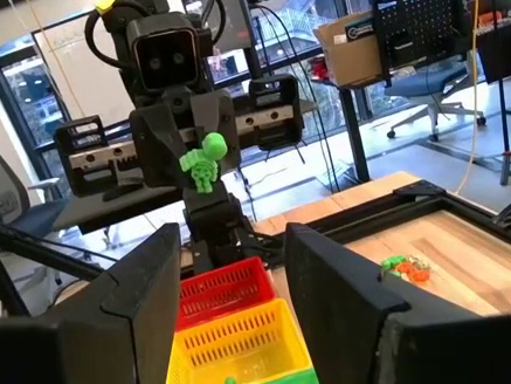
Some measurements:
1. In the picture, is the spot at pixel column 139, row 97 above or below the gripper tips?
above
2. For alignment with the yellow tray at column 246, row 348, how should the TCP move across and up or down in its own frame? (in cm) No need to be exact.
4 centimeters right / 31 centimeters down
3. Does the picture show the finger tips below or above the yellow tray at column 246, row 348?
above
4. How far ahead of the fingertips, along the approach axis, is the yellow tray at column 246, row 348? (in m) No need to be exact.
0.27 meters
